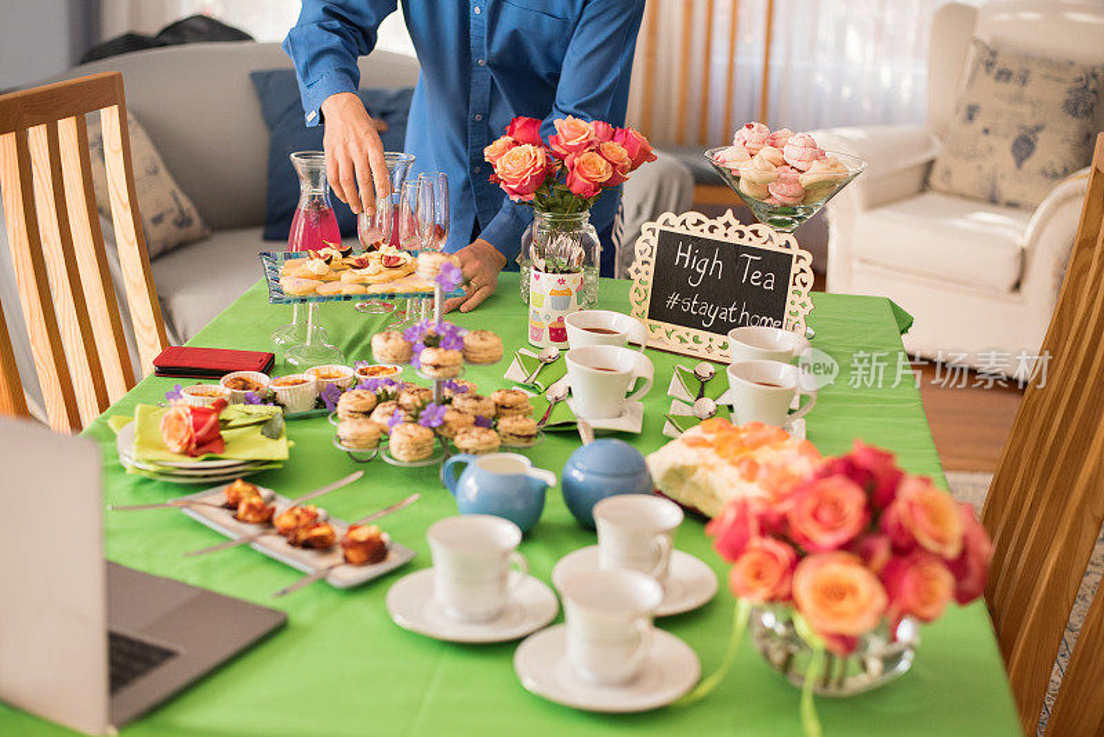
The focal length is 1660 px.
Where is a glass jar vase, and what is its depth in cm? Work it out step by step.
Position in the image: (835, 668)
Edges: (752, 642), (911, 664)
Apparent size = sqrt((911 - 752)^2 + (664 - 642)^2) = 161 px
True size: about 14.0 cm
Depth = focal length * true size / apparent size = 1660 * 14.0 / 161 = 144.3 cm
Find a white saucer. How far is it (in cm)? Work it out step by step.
Position in the image: (589, 696)
Edges: (514, 668), (697, 679)
Apparent size = sqrt((697 - 514)^2 + (679 - 668)^2) = 183 px
True size: about 16.1 cm
Depth = focal length * true size / apparent size = 1660 * 16.1 / 183 = 146.0 cm
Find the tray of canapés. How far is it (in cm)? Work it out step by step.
Position in the image: (297, 534)
Edges: (175, 498), (407, 562)
Apparent size = sqrt((407 - 175)^2 + (562 - 498)^2) = 241 px
True size: about 24.0 cm
Depth = focal length * true size / apparent size = 1660 * 24.0 / 241 = 165.3 cm
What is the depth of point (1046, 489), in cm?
208.6
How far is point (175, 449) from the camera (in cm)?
178.1
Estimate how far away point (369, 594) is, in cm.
159.5
